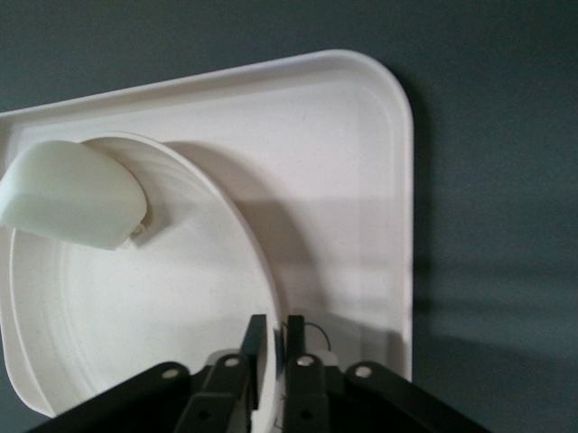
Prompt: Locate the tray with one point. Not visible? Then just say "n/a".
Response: x=343, y=180

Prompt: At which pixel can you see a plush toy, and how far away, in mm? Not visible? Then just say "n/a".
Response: n/a

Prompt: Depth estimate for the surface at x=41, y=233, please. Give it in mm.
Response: 167 mm.

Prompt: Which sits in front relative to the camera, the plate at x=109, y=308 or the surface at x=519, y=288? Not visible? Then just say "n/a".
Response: The surface at x=519, y=288.

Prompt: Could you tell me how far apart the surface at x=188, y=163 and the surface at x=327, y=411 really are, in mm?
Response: 122 mm.

